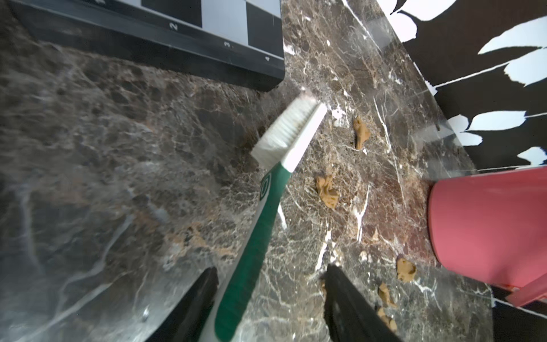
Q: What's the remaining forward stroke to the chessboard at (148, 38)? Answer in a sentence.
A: The axial distance from the jaws to the chessboard at (148, 38) is 5.7 cm.
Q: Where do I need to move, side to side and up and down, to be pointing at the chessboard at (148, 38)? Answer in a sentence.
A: Before approaching the chessboard at (148, 38), the arm must first move 6.4 cm to the left and 9.9 cm up.
